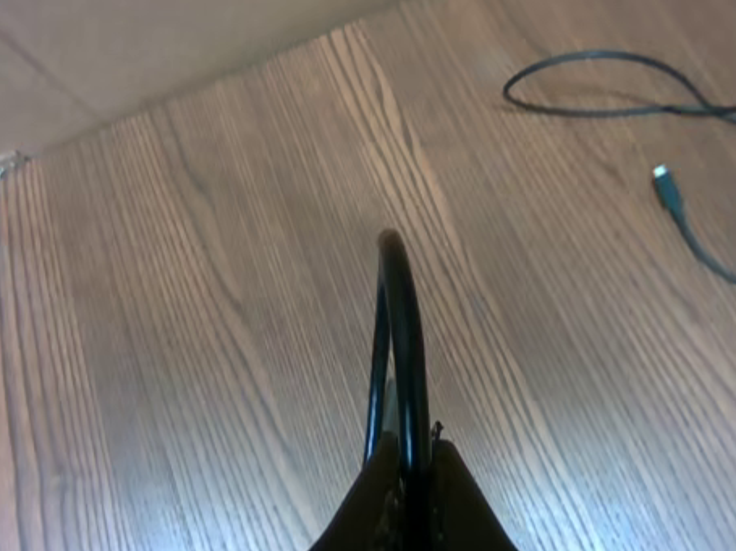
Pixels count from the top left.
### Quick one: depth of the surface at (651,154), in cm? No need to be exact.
Its depth is about 36 centimetres.

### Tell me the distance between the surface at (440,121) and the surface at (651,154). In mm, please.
My estimate is 154 millimetres.

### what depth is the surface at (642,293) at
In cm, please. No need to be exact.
33 centimetres.

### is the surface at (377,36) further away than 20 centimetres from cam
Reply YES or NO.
YES.

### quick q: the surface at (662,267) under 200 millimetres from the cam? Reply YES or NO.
NO.

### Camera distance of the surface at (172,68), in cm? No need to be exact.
Close to 43 centimetres.

